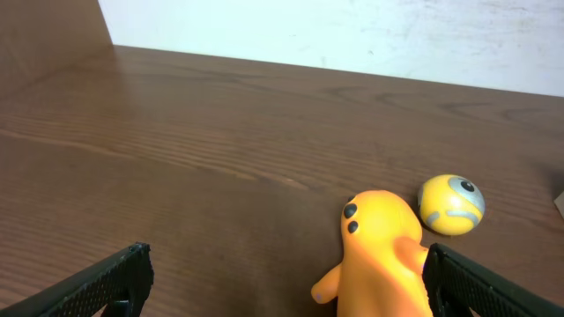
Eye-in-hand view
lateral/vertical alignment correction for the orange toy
Right by 6.1 centimetres, down by 8.3 centimetres.

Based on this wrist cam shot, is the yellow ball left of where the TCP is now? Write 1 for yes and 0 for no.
0

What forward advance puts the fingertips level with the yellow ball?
14.1 centimetres.

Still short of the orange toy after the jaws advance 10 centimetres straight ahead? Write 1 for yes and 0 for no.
0

